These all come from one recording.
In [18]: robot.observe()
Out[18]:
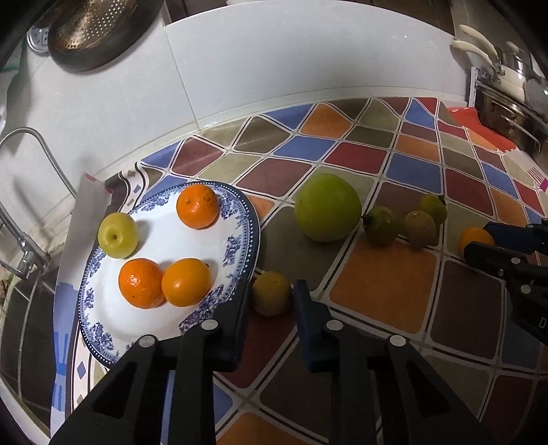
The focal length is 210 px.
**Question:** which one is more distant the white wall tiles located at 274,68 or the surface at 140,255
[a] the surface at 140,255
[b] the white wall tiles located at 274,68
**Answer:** [b]

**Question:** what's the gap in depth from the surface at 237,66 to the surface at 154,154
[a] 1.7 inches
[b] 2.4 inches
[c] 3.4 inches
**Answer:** [a]

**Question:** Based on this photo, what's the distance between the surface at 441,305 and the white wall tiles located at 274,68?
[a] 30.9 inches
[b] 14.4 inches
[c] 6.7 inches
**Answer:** [b]

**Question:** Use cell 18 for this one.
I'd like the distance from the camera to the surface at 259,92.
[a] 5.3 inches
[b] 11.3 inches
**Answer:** [b]

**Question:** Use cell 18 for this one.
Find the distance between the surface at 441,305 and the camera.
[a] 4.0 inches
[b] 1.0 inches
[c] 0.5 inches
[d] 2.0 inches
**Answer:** [a]

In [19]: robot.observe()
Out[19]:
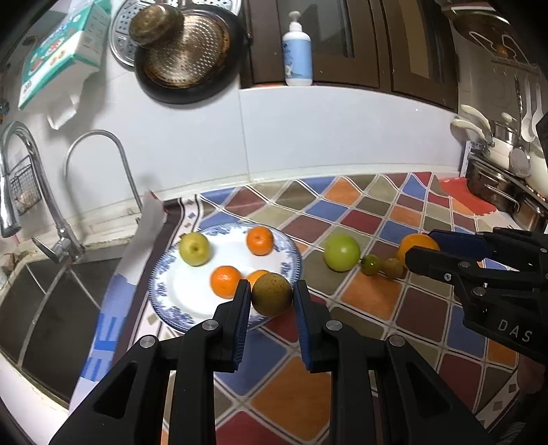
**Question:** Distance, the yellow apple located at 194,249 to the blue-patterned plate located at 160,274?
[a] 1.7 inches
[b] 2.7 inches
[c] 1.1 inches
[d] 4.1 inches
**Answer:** [b]

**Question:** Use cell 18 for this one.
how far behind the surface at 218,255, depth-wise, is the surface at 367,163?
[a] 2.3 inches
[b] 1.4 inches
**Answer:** [a]

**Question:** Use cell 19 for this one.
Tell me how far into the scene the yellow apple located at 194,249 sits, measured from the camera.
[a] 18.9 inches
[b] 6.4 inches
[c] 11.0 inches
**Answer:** [c]

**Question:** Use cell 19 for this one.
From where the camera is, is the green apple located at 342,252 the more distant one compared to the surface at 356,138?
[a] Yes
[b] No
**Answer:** [b]

